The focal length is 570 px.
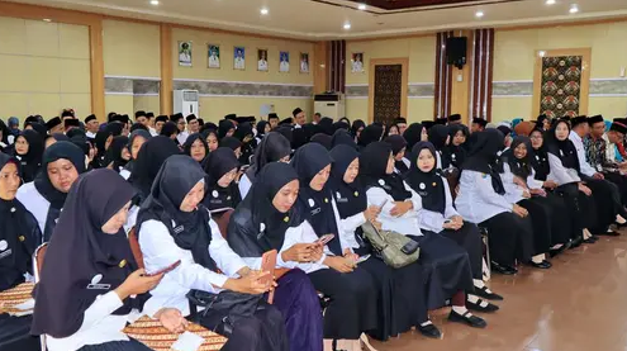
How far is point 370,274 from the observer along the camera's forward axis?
3577 millimetres

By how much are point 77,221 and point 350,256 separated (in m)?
1.86

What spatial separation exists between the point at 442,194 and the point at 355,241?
108 cm

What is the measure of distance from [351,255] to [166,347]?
5.29 ft

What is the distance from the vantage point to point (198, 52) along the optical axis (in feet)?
44.2

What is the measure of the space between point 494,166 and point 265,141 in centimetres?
224

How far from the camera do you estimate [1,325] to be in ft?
7.90

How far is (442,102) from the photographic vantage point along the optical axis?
48.8ft

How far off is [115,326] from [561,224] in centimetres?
488

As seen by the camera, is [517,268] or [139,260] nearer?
[139,260]

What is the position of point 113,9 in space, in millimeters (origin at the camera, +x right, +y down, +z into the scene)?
(-3894, -3228, 10979)

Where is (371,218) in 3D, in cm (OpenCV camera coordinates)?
(38, 28, 376)

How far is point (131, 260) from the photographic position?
2.40 meters

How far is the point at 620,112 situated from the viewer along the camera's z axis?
42.0 feet

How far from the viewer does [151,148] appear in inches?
164

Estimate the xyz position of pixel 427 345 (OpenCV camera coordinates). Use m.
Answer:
(0.76, 1.13, 3.82)

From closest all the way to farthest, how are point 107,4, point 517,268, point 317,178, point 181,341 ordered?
point 181,341, point 317,178, point 517,268, point 107,4

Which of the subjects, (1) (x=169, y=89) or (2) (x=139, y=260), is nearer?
(2) (x=139, y=260)

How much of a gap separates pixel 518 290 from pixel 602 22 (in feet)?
32.8

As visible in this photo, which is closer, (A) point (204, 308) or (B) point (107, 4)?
(A) point (204, 308)

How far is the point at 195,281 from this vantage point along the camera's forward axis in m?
2.60

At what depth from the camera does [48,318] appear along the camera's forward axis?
207 cm

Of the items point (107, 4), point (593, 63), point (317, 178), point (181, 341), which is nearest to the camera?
point (181, 341)
